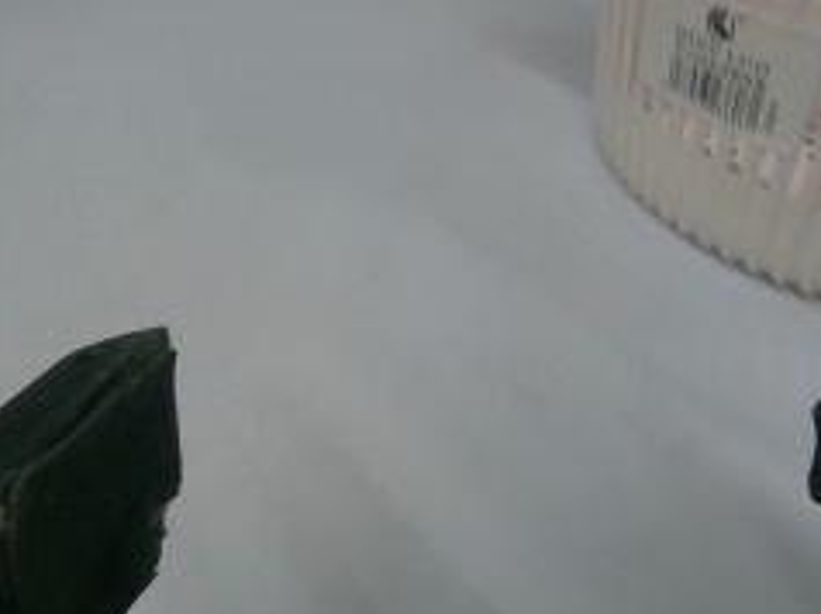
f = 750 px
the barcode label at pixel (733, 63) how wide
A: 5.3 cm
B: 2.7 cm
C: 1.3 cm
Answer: B: 2.7 cm
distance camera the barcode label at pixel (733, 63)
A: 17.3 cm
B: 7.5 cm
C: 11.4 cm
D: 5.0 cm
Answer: A: 17.3 cm
